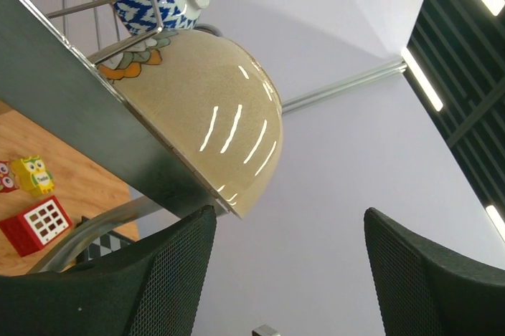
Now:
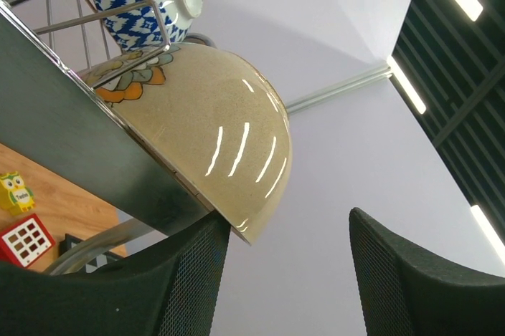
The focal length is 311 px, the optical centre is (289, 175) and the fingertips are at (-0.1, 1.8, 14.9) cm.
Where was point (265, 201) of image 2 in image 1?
[255, 178]
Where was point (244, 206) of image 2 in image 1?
[235, 182]
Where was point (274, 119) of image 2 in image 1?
[263, 100]
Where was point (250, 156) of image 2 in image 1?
[242, 135]
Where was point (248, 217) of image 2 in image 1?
[238, 192]
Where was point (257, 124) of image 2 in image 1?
[246, 103]
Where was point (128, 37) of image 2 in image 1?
[139, 26]
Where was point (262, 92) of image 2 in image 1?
[252, 75]
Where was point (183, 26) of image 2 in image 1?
[192, 17]
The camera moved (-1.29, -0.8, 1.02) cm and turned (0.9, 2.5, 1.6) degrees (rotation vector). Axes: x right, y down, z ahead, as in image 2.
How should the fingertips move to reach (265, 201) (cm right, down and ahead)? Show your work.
Match in image 1: (255, 178)
Lens distortion: small
Corrected for the turn = (255, 178) rotated by (-0.9, -2.5, -1.6) degrees = (241, 184)
Parallax in x = 241 - 265 = -24 px
Pixels from centre = 241 - 289 = -48 px
Depth = (focal length * move right - pixels from centre * move ahead) / parallax = (311 * (-1.29) - (-48) * 1.02) / (-24) = (-401.19 - (-48.96)) / (-24) = -352.23 / (-24) = 14.7 cm
Right of the camera = (x - centre x) * depth / focal length = (265 - 289) * 14.7 / 311 = -1.1 cm
Down from the camera = (y - centre y) * depth / focal length = (201 - 175) * 14.7 / 311 = 1.2 cm
Offset = (right, down, depth) - fingertips = (-1.1, 1.2, 14.7) - (-0.1, 1.8, 14.9) = (-1.0, -0.6, -0.2) cm
Would the fingertips close on that exact spot? yes
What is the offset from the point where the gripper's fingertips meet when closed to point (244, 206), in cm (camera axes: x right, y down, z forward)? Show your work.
Match in image 1: (235, 182)
Lens distortion: small
Corrected for the turn = (235, 182) rotated by (-0.9, -2.5, -1.6) degrees = (221, 189)
Parallax in x = 221 - 244 = -23 px
Pixels from centre = 221 - 289 = -68 px
Depth = (focal length * move right - pixels from centre * move ahead) / parallax = (311 * (-1.29) - (-68) * 1.02) / (-23) = (-401.19 - (-69.36)) / (-23) = -331.83 / (-23) = 14.4 cm
Right of the camera = (x - centre x) * depth / focal length = (244 - 289) * 14.4 / 311 = -2.1 cm
Down from the camera = (y - centre y) * depth / focal length = (206 - 175) * 14.4 / 311 = 1.4 cm
Offset = (right, down, depth) - fingertips = (-2.1, 1.4, 14.4) - (-0.1, 1.8, 14.9) = (-2.0, -0.4, -0.5) cm
Would the fingertips close on that exact spot? yes
